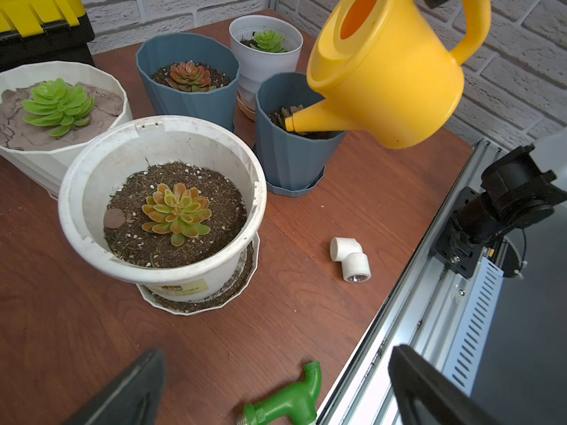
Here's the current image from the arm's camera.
Input: From the camera, how far is the spot at 432,230? A rough figure will do. Write numbers in words.
Output: four hundred thirty-two millimetres
Input: Report the point-to-point distance between the spot at 158,199 and the spot at 458,28. A rough figure will do. Write numbers in words.
Output: seven hundred ten millimetres
Input: Roughly how far is the spot at 291,356 from the spot at 320,331 in the actual scene? A rough figure will do. Write numbers in words.
Output: forty-seven millimetres
Input: What is the distance between the camera and the spot at 507,384? A rough figure will do. Write numbers in words.
Output: three hundred nineteen millimetres
Input: Find the depth of the spot at 320,331. A rough figure will do. Write numbers in words.
Output: three hundred eleven millimetres
Input: Does the gap between the lens and the spot at 186,189 exceed 140 millimetres? (yes/no)
Output: yes
Input: the camera and the spot at 291,356 less than 200 millimetres apart? (yes/no)
Output: no
Input: Between the spot at 158,199 and the spot at 458,28, what's closest to the camera?
Output: the spot at 158,199
